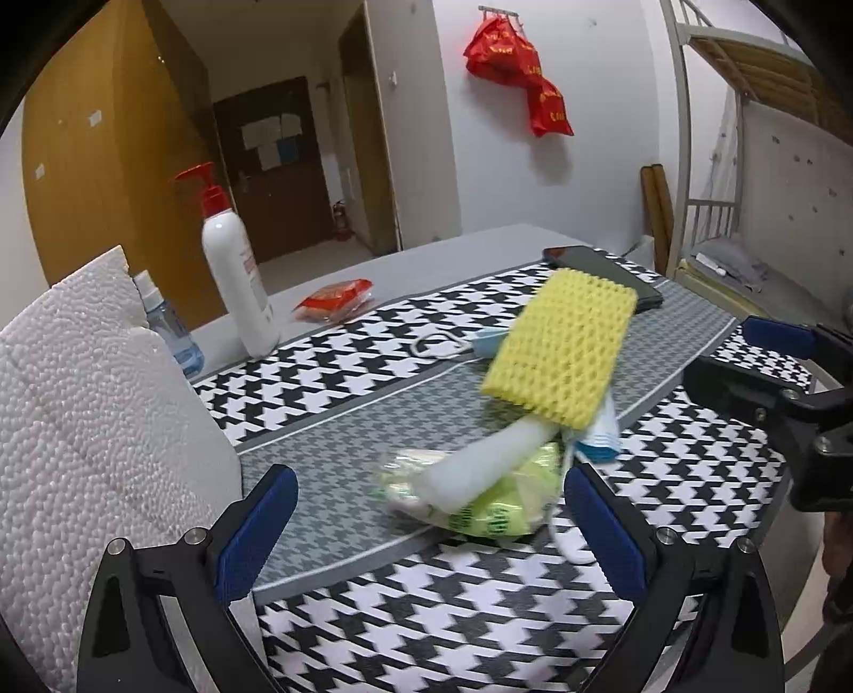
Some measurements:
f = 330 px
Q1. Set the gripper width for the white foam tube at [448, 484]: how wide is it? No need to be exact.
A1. 2 cm

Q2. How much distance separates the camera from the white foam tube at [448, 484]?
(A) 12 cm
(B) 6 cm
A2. A

